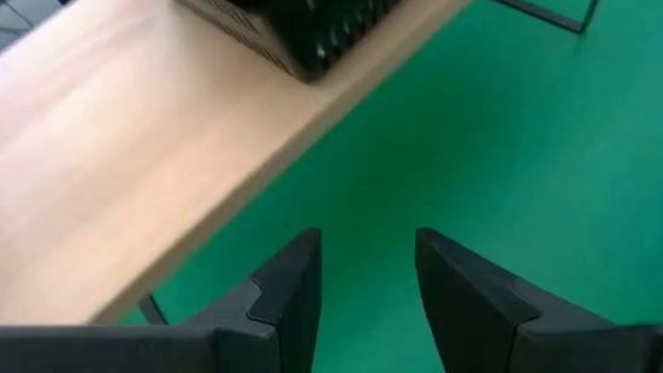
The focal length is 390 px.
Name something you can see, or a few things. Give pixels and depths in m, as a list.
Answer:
- black basket [306,7]: 0.120 m

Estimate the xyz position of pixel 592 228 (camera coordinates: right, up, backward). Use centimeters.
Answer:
(16.7, -2.7, -24.8)

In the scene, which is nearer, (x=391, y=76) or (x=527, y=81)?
(x=527, y=81)

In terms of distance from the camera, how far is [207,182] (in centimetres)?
15.3

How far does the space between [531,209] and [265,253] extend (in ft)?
0.627

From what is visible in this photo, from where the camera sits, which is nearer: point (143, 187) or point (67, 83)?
point (143, 187)

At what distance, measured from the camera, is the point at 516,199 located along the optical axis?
0.882 feet

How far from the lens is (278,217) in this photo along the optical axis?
1.009ft

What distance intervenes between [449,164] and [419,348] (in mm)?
133

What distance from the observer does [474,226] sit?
26.7 centimetres

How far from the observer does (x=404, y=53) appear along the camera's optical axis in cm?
16.7

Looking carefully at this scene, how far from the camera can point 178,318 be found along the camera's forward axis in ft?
0.941

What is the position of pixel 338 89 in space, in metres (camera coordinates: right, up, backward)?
(0.003, 0.039, -0.157)

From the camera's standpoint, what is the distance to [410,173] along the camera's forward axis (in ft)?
0.976

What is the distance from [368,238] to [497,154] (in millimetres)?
114

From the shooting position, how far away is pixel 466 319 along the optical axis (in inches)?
2.89

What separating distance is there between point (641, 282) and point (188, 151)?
26.1cm

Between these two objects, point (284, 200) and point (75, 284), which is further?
point (284, 200)
